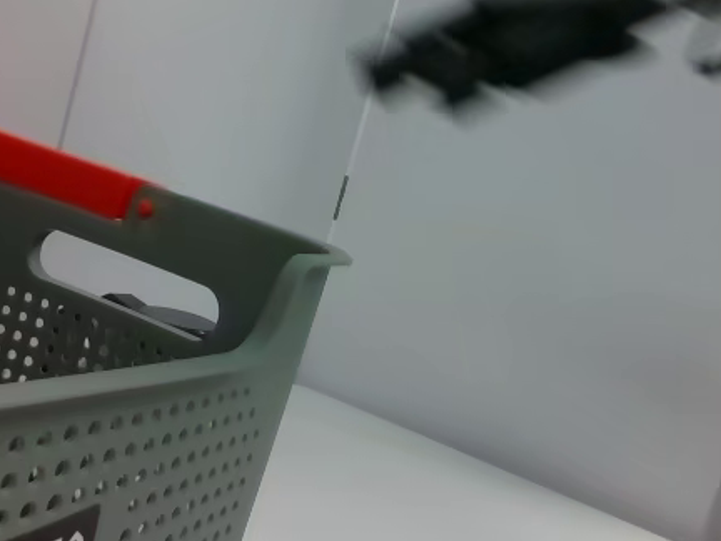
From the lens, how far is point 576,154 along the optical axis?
892 mm

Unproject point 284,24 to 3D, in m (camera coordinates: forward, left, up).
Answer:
(0.781, 0.059, 0.190)

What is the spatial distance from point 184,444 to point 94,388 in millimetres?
74

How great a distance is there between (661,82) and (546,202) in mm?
138

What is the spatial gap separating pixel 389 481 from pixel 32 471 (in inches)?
20.83

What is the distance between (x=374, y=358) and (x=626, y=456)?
0.790ft

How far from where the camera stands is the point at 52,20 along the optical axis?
0.574 metres

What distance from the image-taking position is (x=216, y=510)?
386 millimetres

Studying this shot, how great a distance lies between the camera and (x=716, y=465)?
34.15 inches

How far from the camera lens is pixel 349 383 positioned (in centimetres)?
97.4

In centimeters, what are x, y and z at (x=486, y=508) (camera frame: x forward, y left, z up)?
(78.2, -9.6, -18.1)

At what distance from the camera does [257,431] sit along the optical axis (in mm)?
399

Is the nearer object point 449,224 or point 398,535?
point 398,535

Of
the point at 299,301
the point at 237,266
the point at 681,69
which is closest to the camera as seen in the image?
the point at 299,301

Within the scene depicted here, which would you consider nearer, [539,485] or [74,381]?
[74,381]

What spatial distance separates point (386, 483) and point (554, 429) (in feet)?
0.679

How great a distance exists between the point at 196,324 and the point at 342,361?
1.415 ft

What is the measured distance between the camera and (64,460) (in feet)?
0.929

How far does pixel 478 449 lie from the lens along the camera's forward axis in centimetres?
93.4

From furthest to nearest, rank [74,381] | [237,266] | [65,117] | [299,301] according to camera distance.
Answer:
[65,117]
[237,266]
[299,301]
[74,381]

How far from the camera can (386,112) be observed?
948 millimetres

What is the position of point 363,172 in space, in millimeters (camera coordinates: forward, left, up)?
(959, -2, 93)

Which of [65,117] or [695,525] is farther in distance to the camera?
[695,525]
